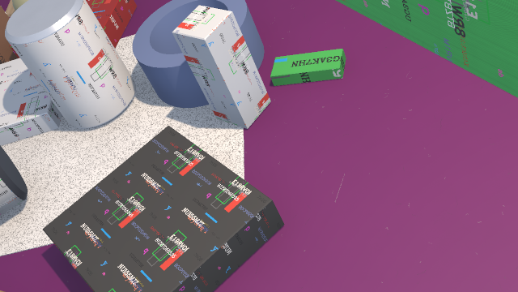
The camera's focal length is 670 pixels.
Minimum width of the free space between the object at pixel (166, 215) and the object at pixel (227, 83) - 3.9 centimeters
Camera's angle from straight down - 48°
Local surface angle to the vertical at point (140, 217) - 90°
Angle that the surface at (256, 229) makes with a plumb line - 0°
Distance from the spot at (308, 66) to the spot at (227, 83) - 8.1 centimeters
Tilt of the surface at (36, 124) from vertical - 0°
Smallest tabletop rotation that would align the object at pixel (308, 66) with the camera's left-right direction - 12°
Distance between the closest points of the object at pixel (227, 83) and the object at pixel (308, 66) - 1.7 centimeters
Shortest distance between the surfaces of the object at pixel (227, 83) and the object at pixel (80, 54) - 9.9 centimeters
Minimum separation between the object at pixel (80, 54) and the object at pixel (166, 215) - 9.0 centimeters
